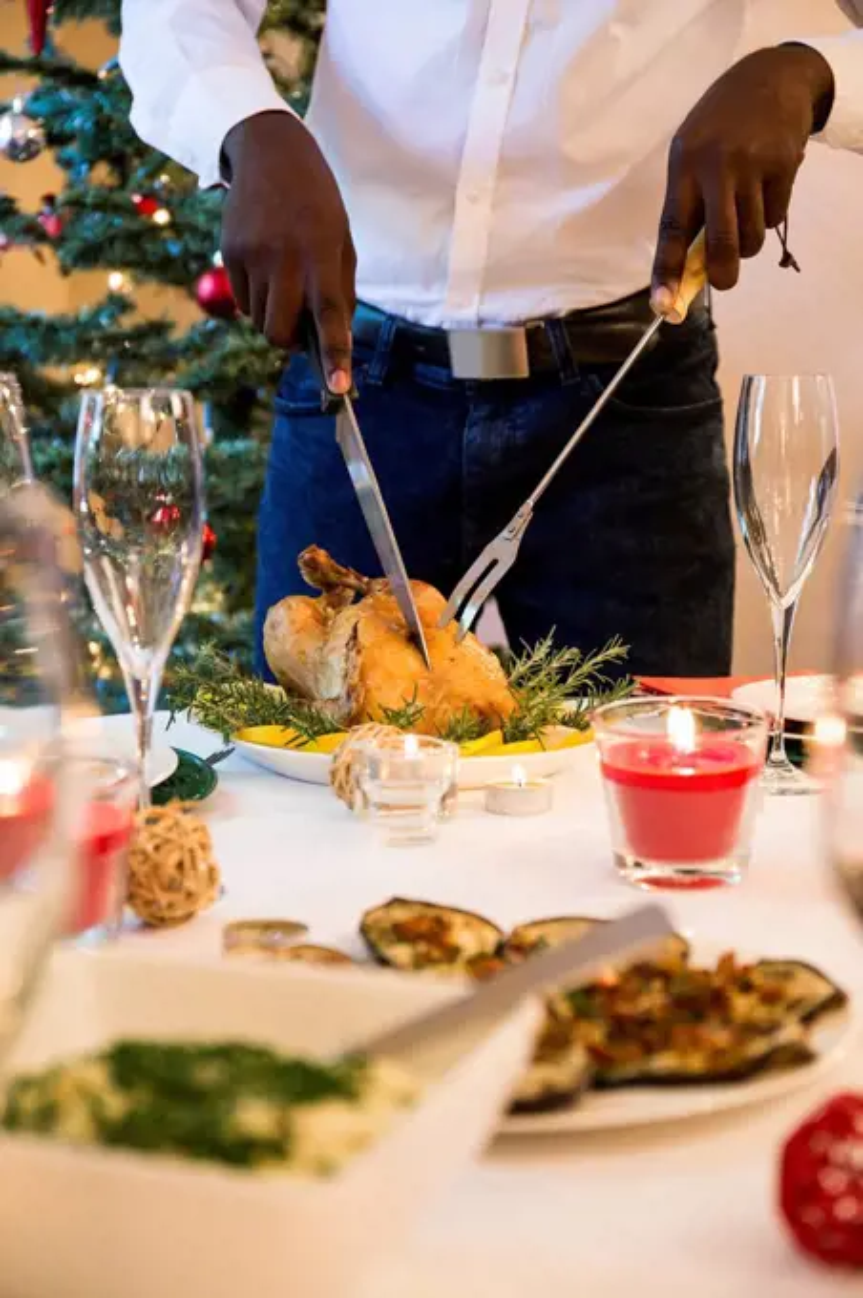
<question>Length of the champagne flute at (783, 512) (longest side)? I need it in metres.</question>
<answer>Looks like 0.240 metres.</answer>
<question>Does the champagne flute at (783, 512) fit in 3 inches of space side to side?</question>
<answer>Yes</answer>
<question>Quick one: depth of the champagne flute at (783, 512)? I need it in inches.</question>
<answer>That's 58.8 inches.</answer>
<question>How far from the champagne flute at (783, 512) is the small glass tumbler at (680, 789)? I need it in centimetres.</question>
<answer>roughly 28.5 centimetres</answer>
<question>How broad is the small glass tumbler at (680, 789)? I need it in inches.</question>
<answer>Just about 3.7 inches.</answer>
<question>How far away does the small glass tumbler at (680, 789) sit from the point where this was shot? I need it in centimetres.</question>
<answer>Depth: 126.4 centimetres.</answer>
